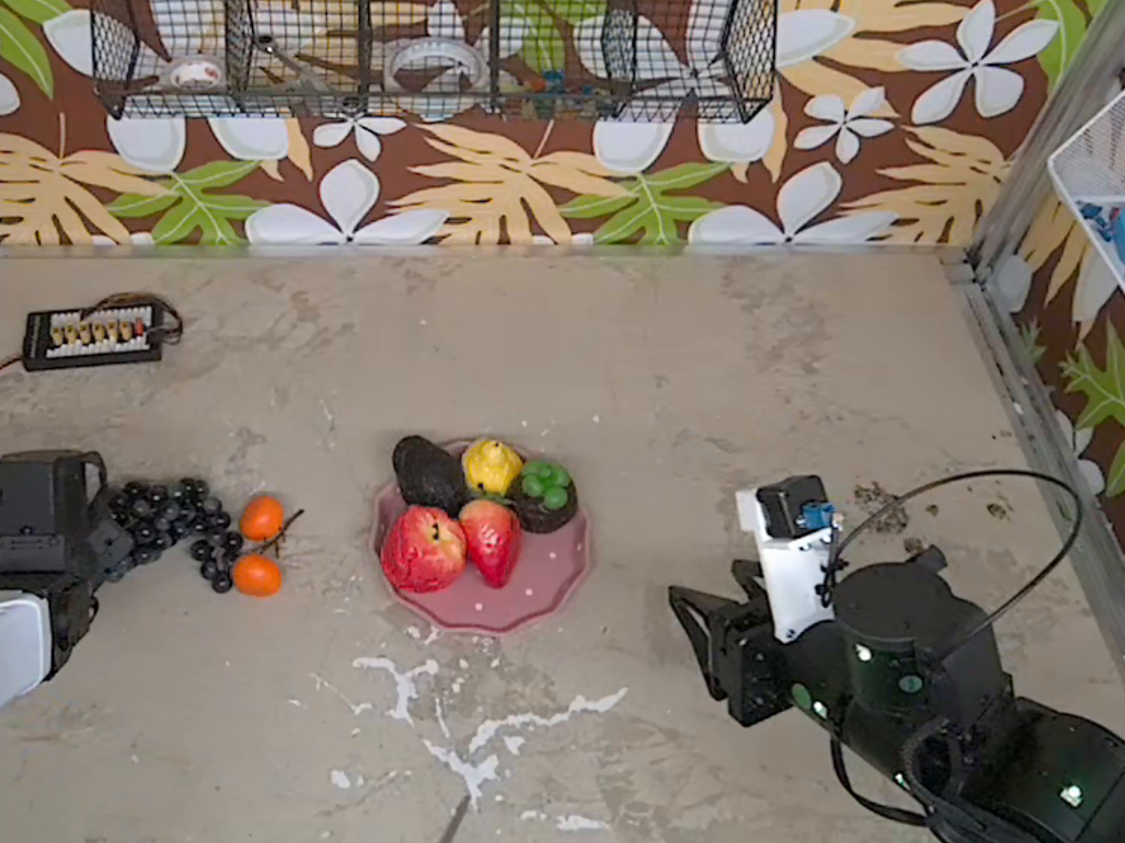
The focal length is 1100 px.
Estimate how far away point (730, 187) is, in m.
1.201
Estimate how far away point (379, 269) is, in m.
1.211
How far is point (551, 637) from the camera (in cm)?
94.5
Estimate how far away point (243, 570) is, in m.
0.949
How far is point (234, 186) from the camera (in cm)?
119.2
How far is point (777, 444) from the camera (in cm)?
108.1
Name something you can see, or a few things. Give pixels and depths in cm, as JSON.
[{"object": "dark avocado", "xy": [424, 475], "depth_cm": 97.4}, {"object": "pink dotted plate", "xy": [551, 566], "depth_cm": 97.0}, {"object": "red mango", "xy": [492, 534], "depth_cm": 93.5}, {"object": "red tomato", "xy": [419, 548], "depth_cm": 90.7}, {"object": "yellow pear", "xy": [493, 466], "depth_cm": 98.6}]
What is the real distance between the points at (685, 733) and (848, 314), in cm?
51.8
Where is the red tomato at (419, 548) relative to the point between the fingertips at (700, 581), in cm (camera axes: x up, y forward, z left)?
-0.3, 15.5, 18.9
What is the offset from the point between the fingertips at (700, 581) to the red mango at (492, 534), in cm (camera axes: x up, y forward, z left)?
0.3, 18.4, 12.7
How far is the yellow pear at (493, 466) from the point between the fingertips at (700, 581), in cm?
27.0
